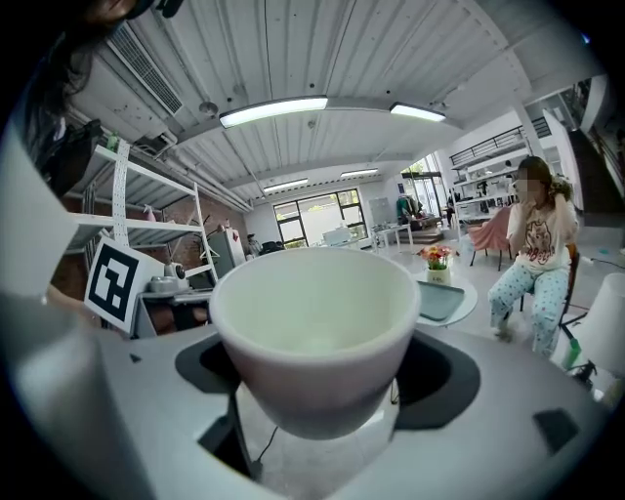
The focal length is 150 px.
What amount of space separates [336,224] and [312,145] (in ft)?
8.839

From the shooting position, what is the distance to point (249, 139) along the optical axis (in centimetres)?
200.2

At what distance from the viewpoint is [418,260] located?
9.061 ft

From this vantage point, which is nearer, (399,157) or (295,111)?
(295,111)

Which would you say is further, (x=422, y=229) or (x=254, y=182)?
(x=422, y=229)

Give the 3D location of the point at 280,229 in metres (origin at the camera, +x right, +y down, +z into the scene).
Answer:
(-1.179, -0.611, 4.785)

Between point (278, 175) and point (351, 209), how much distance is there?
2.723 meters

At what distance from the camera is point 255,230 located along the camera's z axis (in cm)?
471.3

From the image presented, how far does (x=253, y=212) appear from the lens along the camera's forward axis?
4.656 meters

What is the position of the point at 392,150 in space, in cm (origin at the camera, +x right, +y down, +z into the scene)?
(211.2, -272.8, 342.1)

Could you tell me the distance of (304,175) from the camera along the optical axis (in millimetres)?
4052

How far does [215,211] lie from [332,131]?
9.961ft

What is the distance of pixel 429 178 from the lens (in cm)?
457.7

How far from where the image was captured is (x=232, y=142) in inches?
74.65

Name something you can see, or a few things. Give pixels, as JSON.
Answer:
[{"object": "cup", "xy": [315, 332]}]

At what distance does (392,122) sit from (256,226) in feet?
15.204

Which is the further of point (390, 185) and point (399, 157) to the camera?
point (390, 185)

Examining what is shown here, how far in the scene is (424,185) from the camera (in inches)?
185.21
